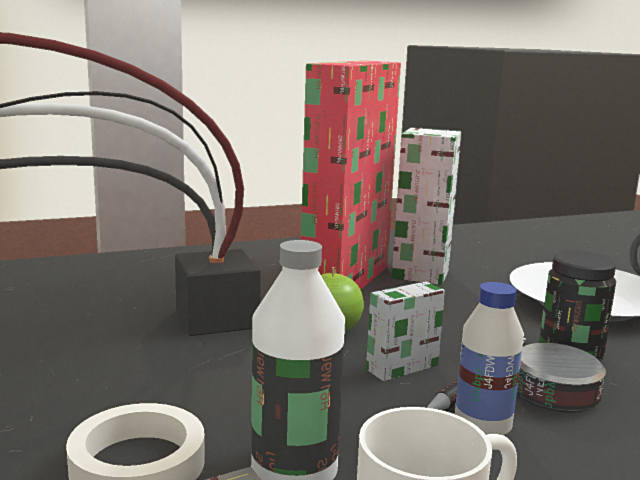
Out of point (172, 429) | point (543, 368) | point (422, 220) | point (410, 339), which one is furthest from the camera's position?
point (422, 220)

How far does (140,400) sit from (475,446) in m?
0.323

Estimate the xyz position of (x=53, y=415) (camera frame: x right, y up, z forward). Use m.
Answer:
(-0.233, -0.153, 0.615)

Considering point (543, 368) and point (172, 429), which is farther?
point (543, 368)

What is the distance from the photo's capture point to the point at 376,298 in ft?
2.259

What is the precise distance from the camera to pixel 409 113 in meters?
2.550

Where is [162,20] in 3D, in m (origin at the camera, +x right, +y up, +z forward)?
(-0.673, 0.938, 3.006)

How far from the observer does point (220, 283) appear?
77.7 cm

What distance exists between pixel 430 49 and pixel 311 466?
207.4 centimetres

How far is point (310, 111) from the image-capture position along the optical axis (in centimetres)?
82.8

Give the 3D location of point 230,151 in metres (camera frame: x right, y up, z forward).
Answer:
(-0.092, 0.091, 0.727)

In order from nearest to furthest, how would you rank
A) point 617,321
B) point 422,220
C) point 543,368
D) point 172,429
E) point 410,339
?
point 172,429
point 543,368
point 410,339
point 617,321
point 422,220

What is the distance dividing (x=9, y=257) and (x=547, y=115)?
3.060 metres

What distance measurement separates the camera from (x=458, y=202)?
7.550ft

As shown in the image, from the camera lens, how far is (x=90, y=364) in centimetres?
71.0

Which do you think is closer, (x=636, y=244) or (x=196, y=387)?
(x=196, y=387)

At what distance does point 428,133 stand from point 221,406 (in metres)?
0.486

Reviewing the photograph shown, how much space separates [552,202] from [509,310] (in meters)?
1.766

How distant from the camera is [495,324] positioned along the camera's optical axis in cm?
58.5

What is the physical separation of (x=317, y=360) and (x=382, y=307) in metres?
0.198

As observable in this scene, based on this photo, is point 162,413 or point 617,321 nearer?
point 162,413

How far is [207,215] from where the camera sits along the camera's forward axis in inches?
31.30

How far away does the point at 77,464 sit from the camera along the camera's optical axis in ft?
1.664
